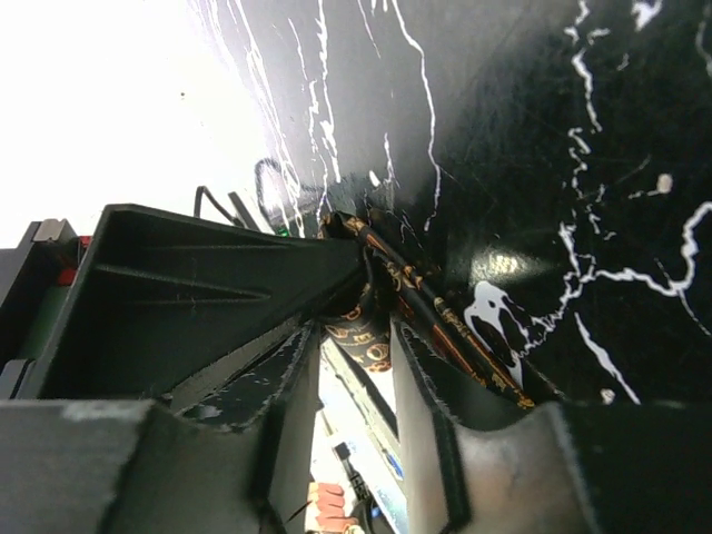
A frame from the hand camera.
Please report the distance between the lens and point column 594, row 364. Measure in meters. Depth: 0.087 m.
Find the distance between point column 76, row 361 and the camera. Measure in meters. Point column 76, row 361 sits about 0.107 m away.
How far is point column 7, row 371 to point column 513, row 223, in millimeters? They're about 117 mm apart.
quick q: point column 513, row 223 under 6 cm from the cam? no
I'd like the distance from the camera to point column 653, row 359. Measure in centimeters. Depth: 7.3 cm.
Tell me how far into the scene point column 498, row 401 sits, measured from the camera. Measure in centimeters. It's 7.9 cm away.
